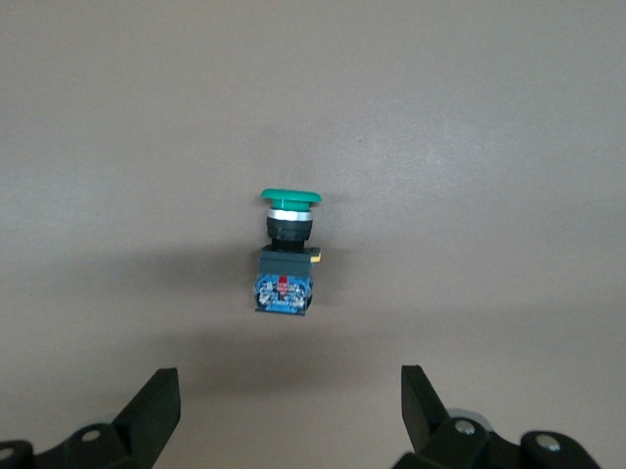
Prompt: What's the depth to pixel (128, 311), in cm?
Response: 26.8cm

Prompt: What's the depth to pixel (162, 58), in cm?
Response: 25.4cm

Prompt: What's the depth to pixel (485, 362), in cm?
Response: 26.4cm

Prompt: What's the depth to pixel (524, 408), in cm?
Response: 26.5cm

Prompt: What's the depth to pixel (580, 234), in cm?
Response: 25.5cm

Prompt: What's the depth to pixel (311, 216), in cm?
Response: 24.6cm

